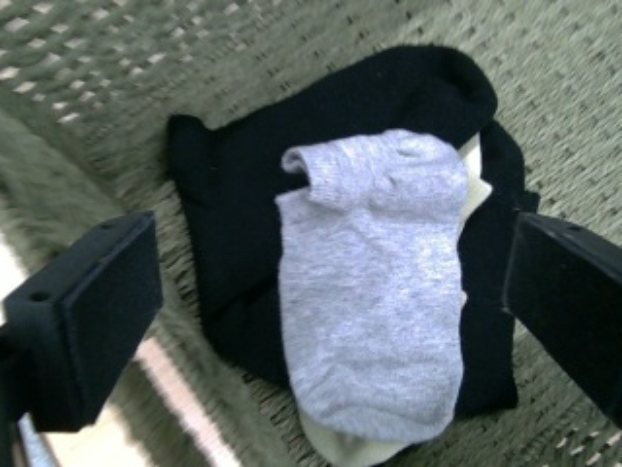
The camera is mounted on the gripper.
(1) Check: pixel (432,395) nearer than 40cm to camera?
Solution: Yes.
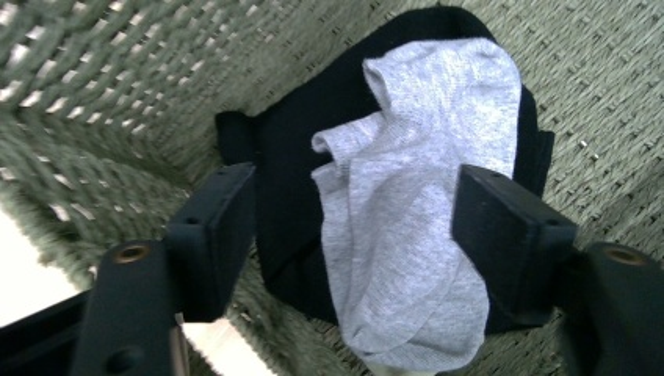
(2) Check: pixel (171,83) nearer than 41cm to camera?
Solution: Yes.
